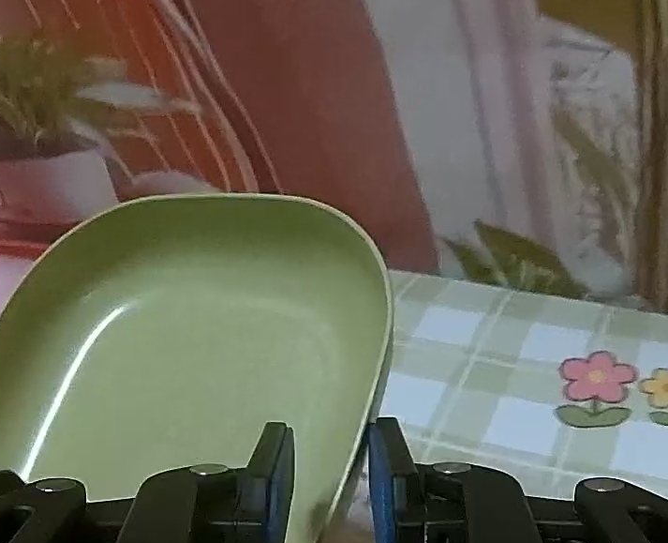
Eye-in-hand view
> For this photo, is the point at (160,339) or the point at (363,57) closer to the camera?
The nearer one is the point at (160,339).
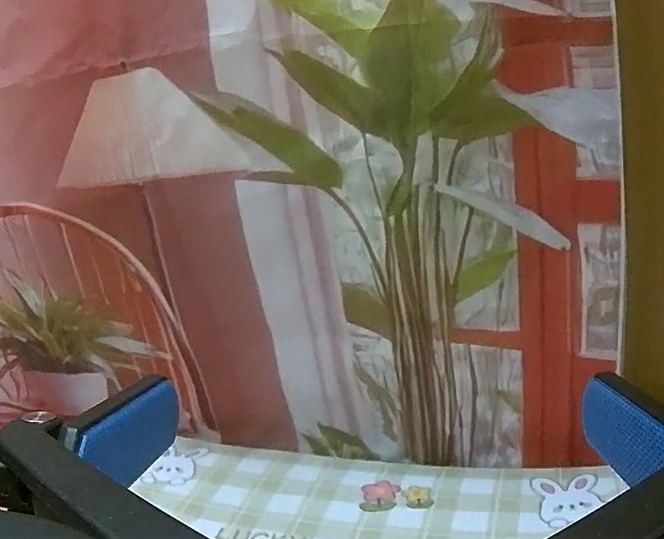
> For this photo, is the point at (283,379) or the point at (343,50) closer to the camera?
The nearer one is the point at (343,50).
